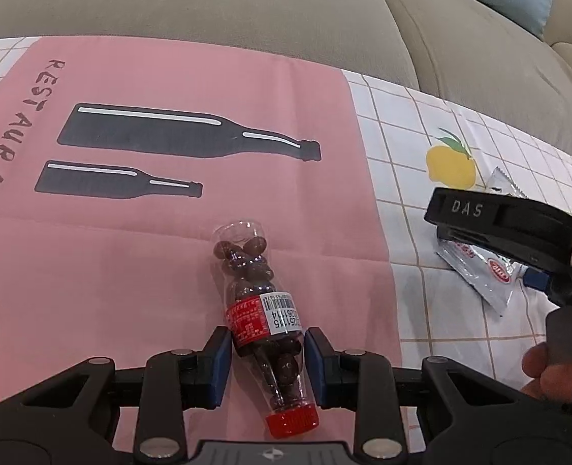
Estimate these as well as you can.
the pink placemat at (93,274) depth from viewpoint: 0.169 meters.
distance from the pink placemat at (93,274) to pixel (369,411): 0.150 meters.
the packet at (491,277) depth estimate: 0.227 meters.
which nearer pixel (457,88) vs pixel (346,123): Pixel (346,123).
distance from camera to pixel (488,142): 0.343 meters.
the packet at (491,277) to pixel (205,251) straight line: 0.184 meters.
